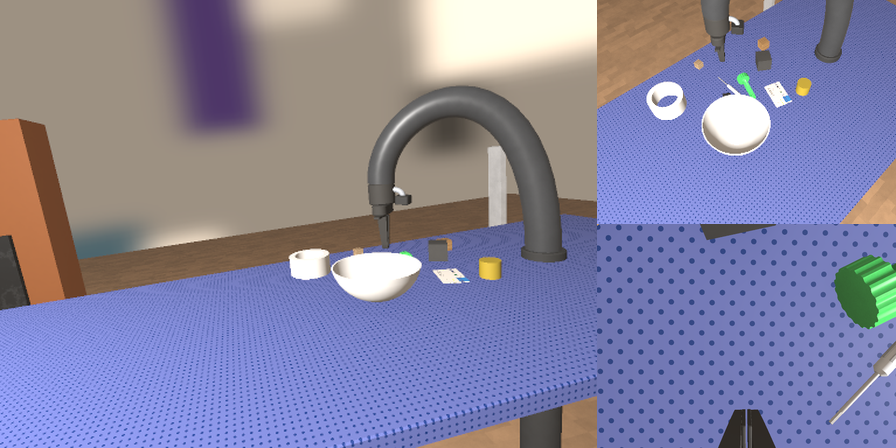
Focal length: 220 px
How far from the camera would you say the screwdriver at (879, 369) is, in inches? Number only.

5.5

How far from the camera would you say the point at (778, 397) is, in inches? Number only.

5.8

Estimate depth: the point at (724, 324). Give it in inches. Number only.

5.7

